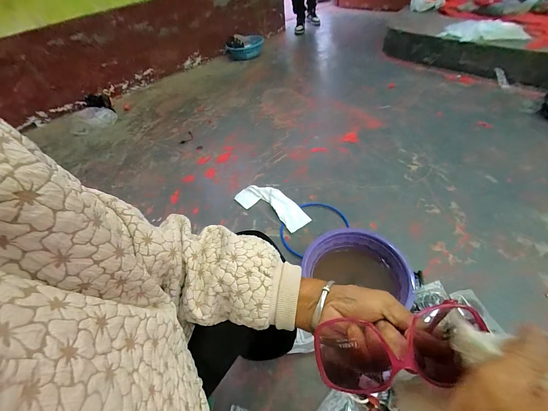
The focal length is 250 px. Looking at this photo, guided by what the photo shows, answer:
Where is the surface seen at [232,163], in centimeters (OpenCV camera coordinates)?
(-21.5, -21.9, 129.9)

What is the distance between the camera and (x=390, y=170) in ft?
3.737

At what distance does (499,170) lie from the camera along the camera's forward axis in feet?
3.603

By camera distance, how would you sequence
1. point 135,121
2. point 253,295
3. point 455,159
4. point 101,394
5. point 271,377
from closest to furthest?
point 101,394 → point 253,295 → point 271,377 → point 455,159 → point 135,121

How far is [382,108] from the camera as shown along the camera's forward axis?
65.00 inches

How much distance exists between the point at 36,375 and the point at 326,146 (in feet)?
4.337

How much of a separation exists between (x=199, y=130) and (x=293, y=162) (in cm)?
71.0

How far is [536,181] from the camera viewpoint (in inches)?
39.97

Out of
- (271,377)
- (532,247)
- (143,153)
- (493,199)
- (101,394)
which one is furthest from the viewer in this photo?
(143,153)

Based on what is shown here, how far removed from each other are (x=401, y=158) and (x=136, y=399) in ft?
4.264

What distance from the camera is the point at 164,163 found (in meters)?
1.312

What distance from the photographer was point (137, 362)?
0.162 meters

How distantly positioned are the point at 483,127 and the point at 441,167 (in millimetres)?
466

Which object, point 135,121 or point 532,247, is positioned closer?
point 532,247

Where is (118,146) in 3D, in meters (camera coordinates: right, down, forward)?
(-0.930, -0.357, 1.504)

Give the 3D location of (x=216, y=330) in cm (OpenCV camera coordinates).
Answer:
(-14.4, 31.3, 62.9)

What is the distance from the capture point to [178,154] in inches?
52.75

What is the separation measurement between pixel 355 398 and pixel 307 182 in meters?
0.784

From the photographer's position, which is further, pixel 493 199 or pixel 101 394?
pixel 493 199

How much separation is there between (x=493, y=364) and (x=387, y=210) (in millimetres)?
879

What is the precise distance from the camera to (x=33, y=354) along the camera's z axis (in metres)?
0.106

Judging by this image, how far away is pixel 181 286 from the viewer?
0.282 metres
